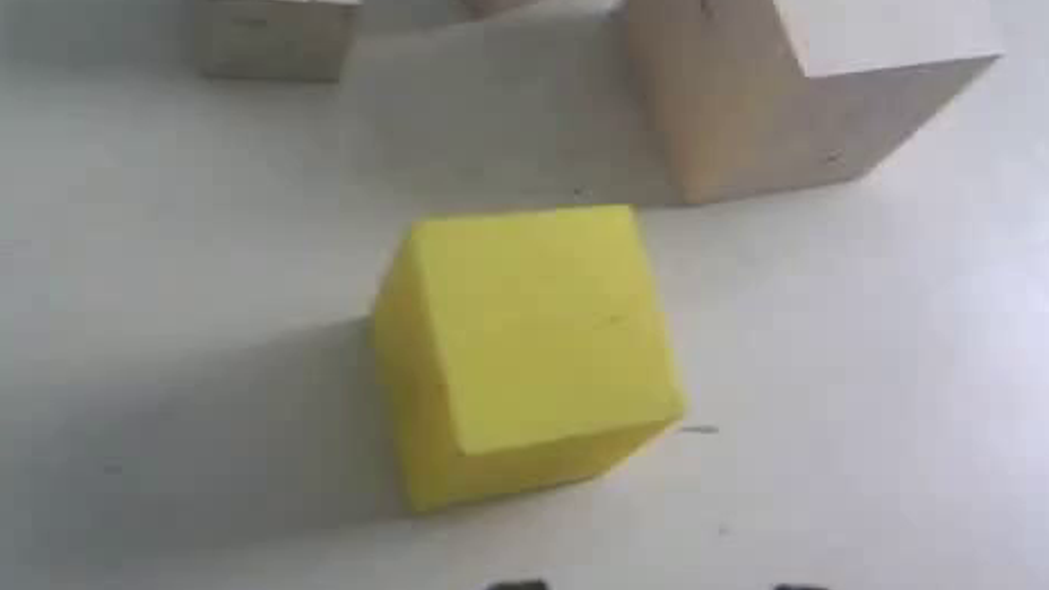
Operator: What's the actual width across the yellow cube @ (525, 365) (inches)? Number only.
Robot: 3.1
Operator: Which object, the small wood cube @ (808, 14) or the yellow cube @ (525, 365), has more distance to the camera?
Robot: small wood cube
